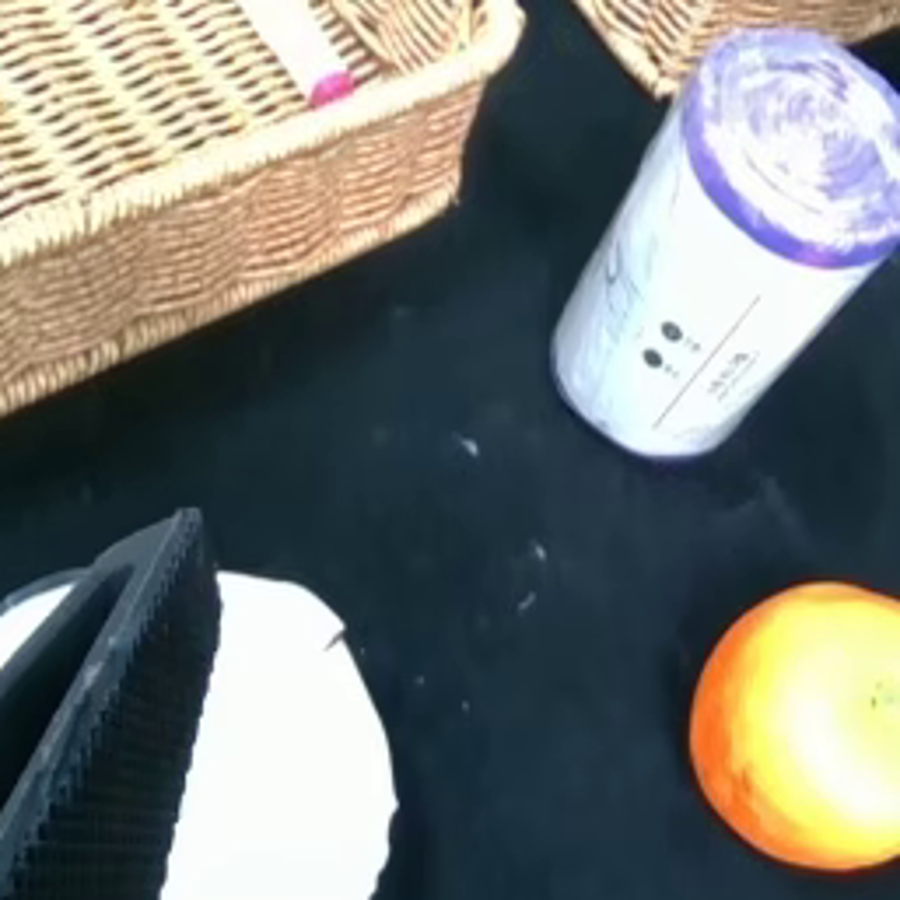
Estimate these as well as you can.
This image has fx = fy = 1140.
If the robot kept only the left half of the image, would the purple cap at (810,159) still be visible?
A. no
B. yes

A

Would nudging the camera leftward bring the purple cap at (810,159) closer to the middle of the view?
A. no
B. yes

A

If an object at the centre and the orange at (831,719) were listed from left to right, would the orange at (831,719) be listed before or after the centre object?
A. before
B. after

B

